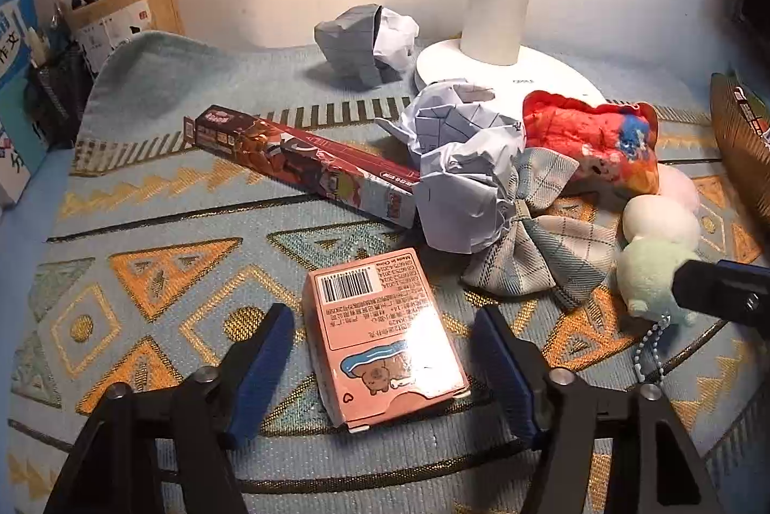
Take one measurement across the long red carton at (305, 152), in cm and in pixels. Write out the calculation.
Real span: about 2.9 cm
Opposite edges: (294, 187), (312, 134)
Span in the image = sqrt((312 - 294)^2 + (187 - 134)^2) = 56 px
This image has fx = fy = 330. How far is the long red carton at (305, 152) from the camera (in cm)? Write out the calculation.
Distance = focal length * real span / span in the image = 330 * 2.9 / 56 = 17.1 cm
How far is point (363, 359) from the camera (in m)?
0.097
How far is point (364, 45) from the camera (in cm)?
20.1
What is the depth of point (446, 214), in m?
0.114
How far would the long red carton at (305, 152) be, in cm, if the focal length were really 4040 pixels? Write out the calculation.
Distance = focal length * real span / span in the image = 4040 * 2.9 / 56 = 209.2 cm
